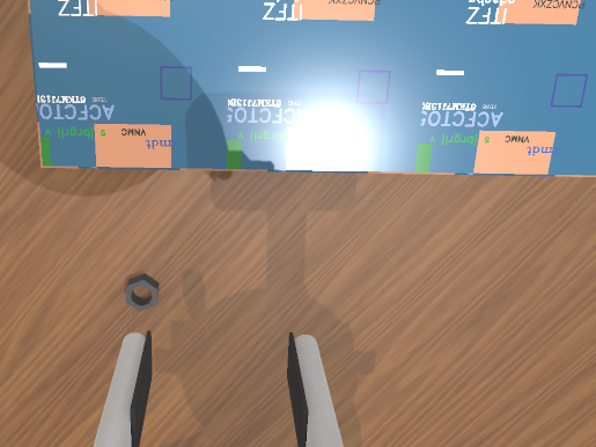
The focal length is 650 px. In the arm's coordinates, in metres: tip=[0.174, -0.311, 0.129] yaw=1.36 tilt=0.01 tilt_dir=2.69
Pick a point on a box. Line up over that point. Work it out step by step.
Box: at (338, 38)
Spot straight below the gripper: (221, 213)
Error right in the picture ≈ 0.032 m
Error up in the picture ≈ 0.074 m
Picture right, in the arm's axes = (cos(yaw), sin(yaw)) = (cos(1.36), sin(1.36)) = (0.209, 0.978)
Picture up, in the arm's axes = (-sin(yaw), cos(yaw)) = (-0.978, 0.209)
Move = error right × picture right + error up × picture up = 0.032 × (0.209, 0.978) + 0.074 × (-0.978, 0.209) = (-0.066, 0.047) m
New position = tip + move = (0.174, -0.311) + (-0.066, 0.047) = (0.108, -0.264) m
Distance to move = √((-0.066)² + 0.047²) = 0.081 m
Lined up to begin with (within 0.02 m)? 0.081 ≥ 0.02, so no
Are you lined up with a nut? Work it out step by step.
Nut: at (140, 301)
Spot straight below the gripper: (221, 213)
Error right in the picture ≈ -0.034 m
Error up in the picture ≈ -0.039 m
Picture right, in the arm's axes = (cos(yaw), sin(yaw)) = (cos(1.36), sin(1.36)) = (0.209, 0.978)
Picture up, in the arm's axes = (-sin(yaw), cos(yaw)) = (-0.978, 0.209)
Move = error right × picture right + error up × picture up = -0.034 × (0.209, 0.978) + (-0.039) × (-0.978, 0.209) = (0.031, -0.041) m
New position = tip + move = (0.174, -0.311) + (0.031, -0.041) = (0.205, -0.352) m
Distance to move = √(0.031² + (-0.041)²) = 0.051 m
Lined up (within 0.02 m)? 0.051 ≥ 0.02, so no
